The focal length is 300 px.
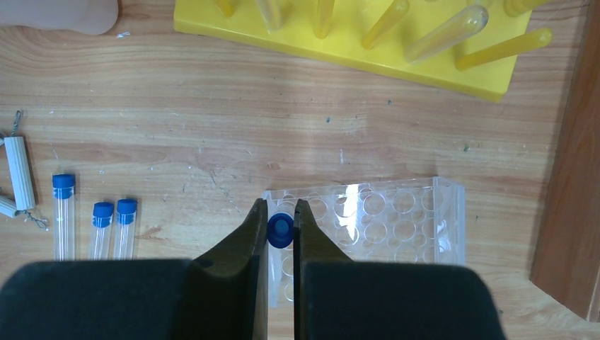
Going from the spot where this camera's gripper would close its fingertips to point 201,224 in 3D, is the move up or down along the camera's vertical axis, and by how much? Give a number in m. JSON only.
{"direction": "down", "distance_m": 0.024}

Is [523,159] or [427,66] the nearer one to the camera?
[427,66]

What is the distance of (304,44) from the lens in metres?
0.202

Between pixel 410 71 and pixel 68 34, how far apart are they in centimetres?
24.3

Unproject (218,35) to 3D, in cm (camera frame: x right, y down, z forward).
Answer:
(-5.5, -9.2, 20.9)

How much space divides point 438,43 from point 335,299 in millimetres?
165

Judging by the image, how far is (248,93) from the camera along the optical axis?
220 millimetres

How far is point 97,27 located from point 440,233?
0.281 metres

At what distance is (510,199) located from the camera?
0.745 ft

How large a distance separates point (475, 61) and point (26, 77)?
310 mm

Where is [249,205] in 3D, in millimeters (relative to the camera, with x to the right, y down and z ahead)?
(-36, 28, 233)

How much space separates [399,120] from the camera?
22.1cm

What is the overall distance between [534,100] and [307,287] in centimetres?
25.7

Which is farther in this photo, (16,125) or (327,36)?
(16,125)

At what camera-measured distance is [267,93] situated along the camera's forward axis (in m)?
0.220

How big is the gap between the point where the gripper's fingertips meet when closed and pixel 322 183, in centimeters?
8.4

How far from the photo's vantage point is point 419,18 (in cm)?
19.7

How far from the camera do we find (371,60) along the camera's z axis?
0.202 metres

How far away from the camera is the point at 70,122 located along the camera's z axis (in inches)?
8.92

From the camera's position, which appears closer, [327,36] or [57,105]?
[327,36]

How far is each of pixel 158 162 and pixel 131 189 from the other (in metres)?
0.030

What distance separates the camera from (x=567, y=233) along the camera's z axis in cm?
20.6

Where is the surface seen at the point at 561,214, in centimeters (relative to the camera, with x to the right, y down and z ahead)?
(18.5, 3.2, 21.1)

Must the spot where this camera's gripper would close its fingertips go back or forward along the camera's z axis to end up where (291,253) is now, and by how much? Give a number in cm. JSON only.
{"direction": "back", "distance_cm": 6.7}

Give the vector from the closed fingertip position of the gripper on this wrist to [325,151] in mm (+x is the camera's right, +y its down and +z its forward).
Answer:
(27, -32, 76)
